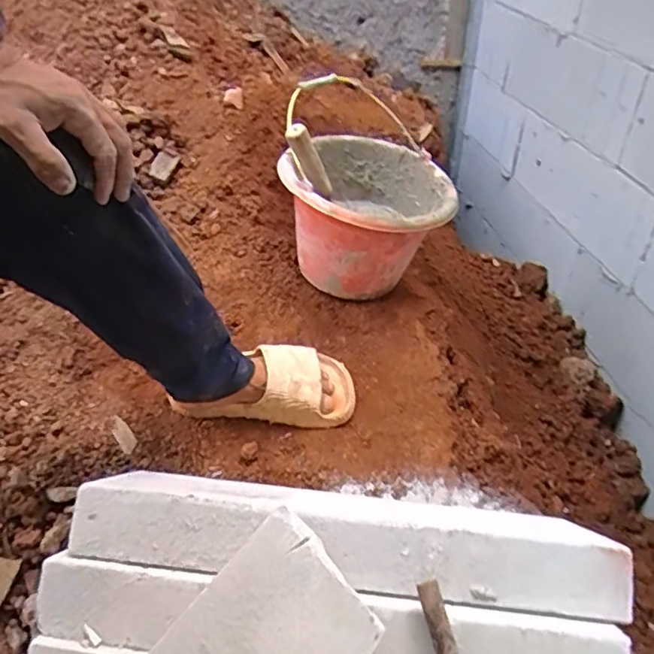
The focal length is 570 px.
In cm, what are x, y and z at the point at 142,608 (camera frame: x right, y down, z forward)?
(-19.0, 28.9, 58.5)

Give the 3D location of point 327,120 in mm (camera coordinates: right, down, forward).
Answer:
(1, -469, 1292)

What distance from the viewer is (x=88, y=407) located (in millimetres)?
902

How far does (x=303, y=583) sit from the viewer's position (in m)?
0.51

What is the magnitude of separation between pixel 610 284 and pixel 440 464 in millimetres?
693

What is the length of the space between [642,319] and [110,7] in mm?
1236

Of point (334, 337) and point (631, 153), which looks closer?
point (334, 337)

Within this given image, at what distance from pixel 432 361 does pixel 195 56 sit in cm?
75.2

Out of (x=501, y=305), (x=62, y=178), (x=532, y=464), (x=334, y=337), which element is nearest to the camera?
(x=62, y=178)

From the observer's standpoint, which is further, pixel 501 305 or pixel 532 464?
pixel 501 305

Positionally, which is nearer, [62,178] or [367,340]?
[62,178]

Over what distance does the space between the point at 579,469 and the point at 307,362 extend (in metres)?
0.64

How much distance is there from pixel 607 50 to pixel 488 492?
2.979ft

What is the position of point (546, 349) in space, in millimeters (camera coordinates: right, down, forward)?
(496, 52, 1289)

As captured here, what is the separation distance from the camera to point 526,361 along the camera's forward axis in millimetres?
1236

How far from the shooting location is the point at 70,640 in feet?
1.90

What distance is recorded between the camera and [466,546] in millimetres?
606

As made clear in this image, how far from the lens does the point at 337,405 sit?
2.895 feet

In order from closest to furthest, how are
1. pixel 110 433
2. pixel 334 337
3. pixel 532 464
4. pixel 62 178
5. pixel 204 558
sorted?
pixel 62 178, pixel 204 558, pixel 110 433, pixel 334 337, pixel 532 464

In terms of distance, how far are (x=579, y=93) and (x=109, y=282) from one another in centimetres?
113.1

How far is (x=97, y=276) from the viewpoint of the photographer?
61.2 cm

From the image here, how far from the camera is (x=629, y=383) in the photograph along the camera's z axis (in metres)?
1.24

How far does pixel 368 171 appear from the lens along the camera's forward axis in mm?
1044
